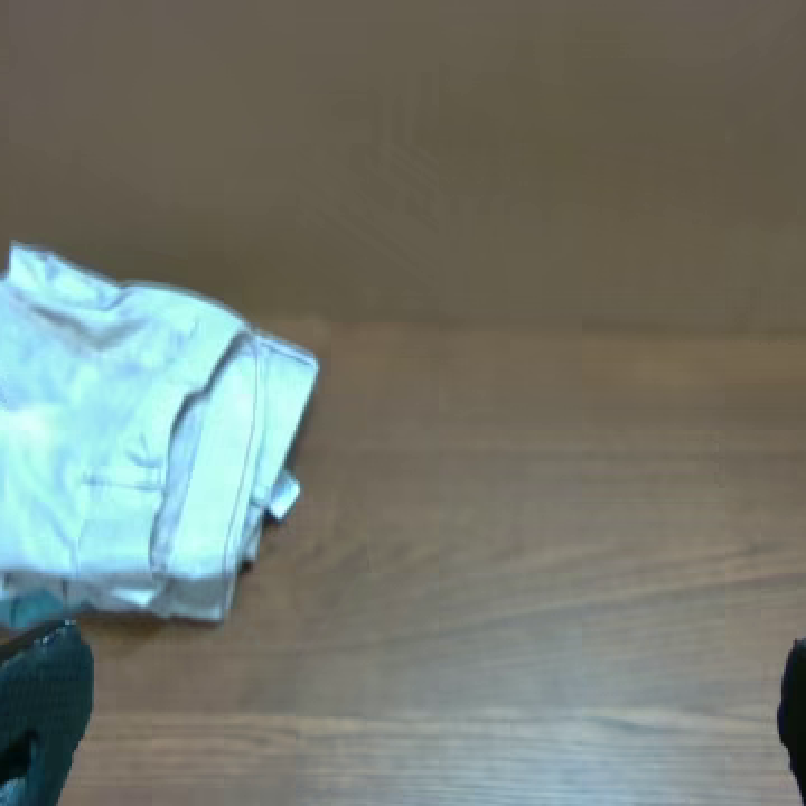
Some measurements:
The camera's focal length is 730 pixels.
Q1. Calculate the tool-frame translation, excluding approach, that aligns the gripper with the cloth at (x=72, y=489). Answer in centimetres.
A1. 22.4 cm left / 16.6 cm down

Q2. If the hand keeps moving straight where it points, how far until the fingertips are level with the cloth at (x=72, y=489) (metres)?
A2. about 0.301 m

